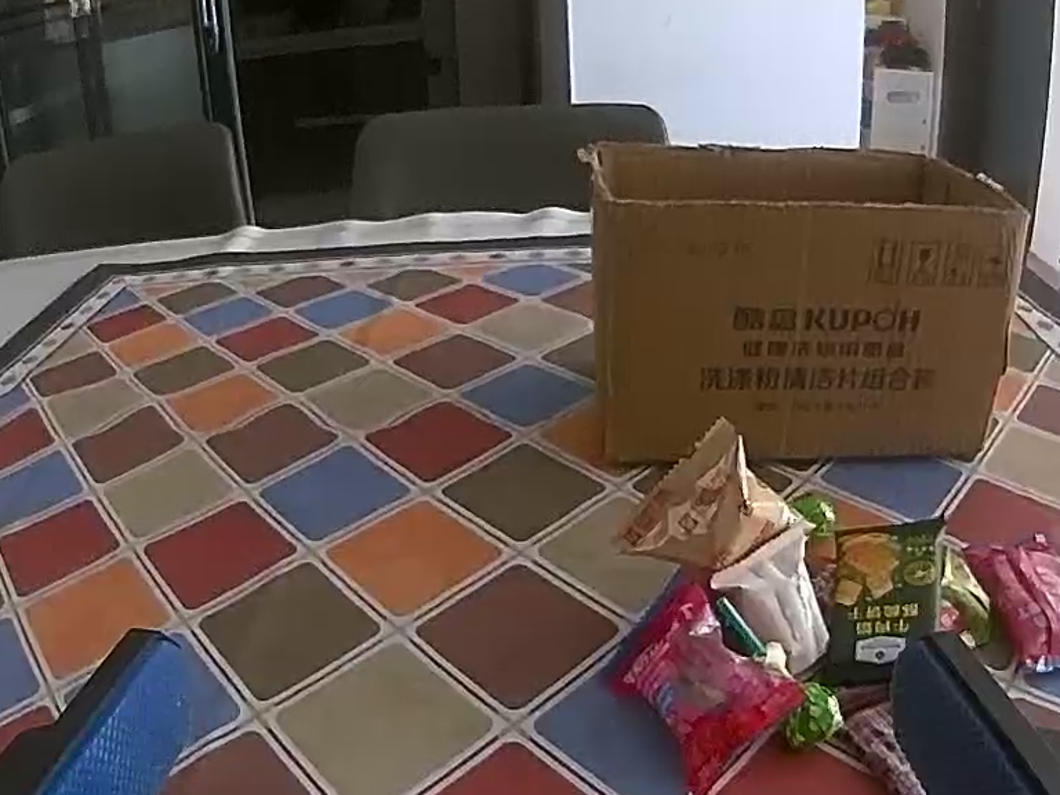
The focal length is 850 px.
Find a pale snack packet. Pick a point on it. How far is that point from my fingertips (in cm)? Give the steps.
Where the fingertips would meet: pixel (540, 618), depth ≈ 13.1 cm
Pale snack packet: pixel (707, 514), depth ≈ 32.1 cm
Ahead = object depth - fingertip depth = 32.1 - 13.1 = 19.0 cm
Right of the fingertips ≈ 6.4 cm
Down from the fingertips ≈ 1.0 cm
Straight-line distance = √(ahead² + right² + down²) = √(19.0² + 6.4² + 1.0²) = 20.1 cm
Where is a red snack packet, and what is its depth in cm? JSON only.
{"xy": [715, 700], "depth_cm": 28.3}
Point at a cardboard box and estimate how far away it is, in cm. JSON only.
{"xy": [823, 301], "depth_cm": 41.3}
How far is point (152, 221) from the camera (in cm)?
101.3
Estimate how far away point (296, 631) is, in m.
0.366
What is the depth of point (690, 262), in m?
0.408
